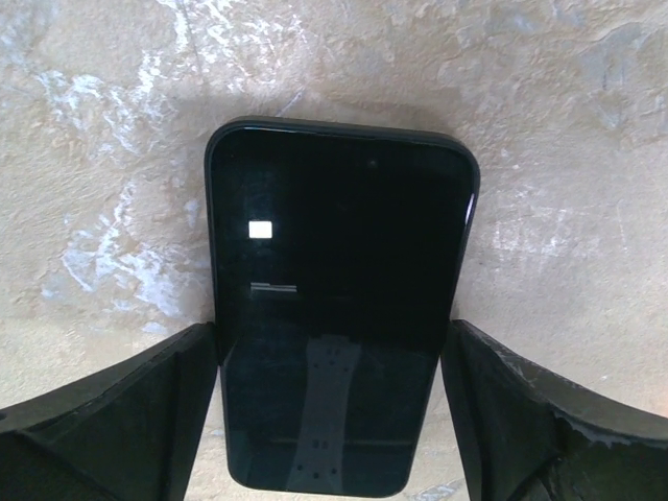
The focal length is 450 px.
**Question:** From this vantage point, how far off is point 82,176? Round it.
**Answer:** Looking through the camera, point 82,176 is about 0.13 m away.

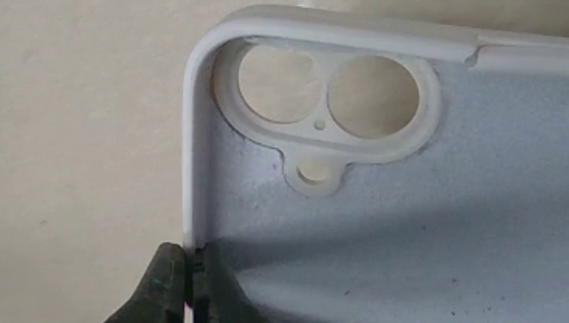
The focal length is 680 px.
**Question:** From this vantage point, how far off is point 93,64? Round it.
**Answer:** Looking through the camera, point 93,64 is about 0.20 m away.

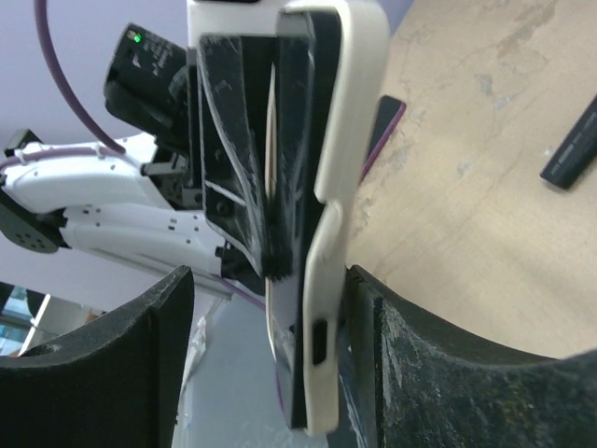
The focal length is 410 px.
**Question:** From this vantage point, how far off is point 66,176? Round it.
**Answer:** Looking through the camera, point 66,176 is about 0.37 m away.

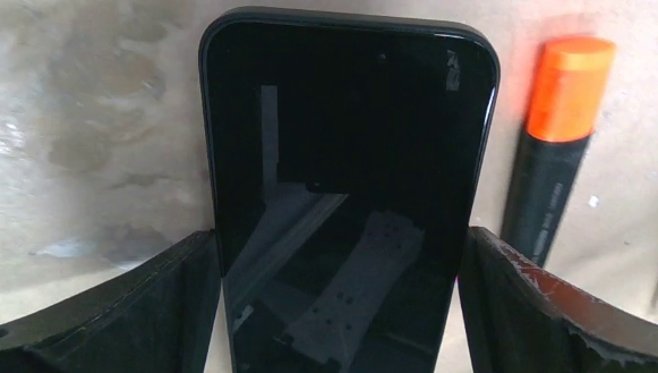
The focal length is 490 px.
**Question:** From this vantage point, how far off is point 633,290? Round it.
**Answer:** Looking through the camera, point 633,290 is about 0.28 m away.

